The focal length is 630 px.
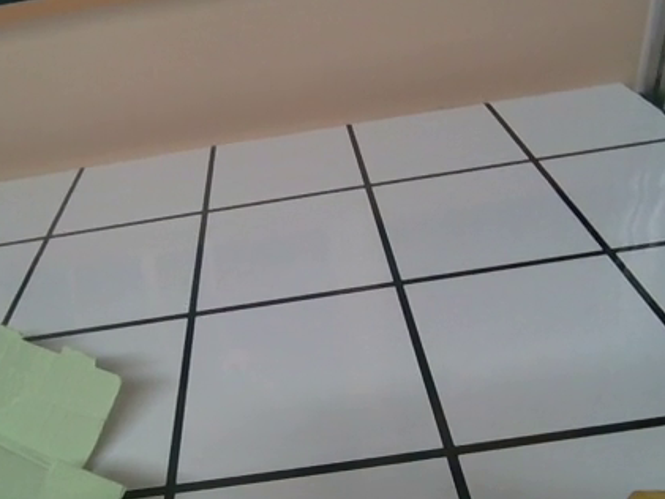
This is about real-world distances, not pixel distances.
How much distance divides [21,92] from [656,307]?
0.438 meters

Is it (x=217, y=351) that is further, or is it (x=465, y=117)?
(x=465, y=117)

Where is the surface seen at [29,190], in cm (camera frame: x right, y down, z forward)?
(-21.8, -4.3, 43.9)

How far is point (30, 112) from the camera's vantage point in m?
0.467

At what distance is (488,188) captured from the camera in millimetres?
365

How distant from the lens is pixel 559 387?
235 millimetres

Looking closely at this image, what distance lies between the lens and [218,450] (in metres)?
0.226

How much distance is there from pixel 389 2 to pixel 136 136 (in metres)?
0.210

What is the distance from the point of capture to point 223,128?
482mm

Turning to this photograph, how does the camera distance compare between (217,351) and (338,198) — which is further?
(338,198)

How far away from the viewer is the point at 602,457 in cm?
20.8

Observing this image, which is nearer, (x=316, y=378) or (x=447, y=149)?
(x=316, y=378)

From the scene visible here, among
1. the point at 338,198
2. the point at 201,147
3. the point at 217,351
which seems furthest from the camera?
the point at 201,147

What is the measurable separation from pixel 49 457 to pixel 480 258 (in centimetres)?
21.3

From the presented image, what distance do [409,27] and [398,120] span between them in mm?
67

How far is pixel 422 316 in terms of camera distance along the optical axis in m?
0.278

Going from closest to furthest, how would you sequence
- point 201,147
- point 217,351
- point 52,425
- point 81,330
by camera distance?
point 52,425 → point 217,351 → point 81,330 → point 201,147

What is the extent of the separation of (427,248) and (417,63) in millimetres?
206

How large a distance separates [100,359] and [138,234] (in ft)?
0.357

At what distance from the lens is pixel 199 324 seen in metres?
0.290

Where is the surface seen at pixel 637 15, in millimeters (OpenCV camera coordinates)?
(218, -167, 474)

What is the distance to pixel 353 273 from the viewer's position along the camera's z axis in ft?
1.018

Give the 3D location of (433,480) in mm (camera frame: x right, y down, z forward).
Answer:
(34, 78, 206)
